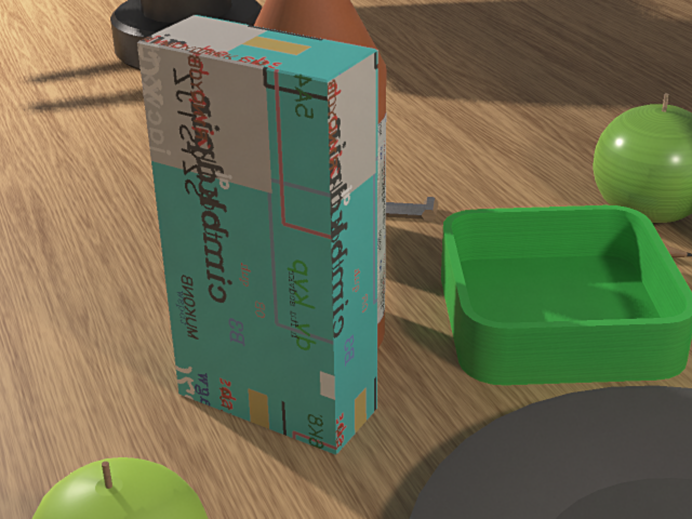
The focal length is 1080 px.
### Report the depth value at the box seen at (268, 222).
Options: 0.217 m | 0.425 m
0.425 m

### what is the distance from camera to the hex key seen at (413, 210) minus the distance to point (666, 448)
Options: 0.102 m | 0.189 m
0.189 m

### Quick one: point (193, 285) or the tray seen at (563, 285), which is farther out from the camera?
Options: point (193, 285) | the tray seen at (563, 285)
the tray seen at (563, 285)

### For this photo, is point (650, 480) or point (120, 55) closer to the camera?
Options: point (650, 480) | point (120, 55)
point (650, 480)

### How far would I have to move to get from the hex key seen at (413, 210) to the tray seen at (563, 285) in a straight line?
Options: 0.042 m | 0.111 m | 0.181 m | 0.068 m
0.111 m

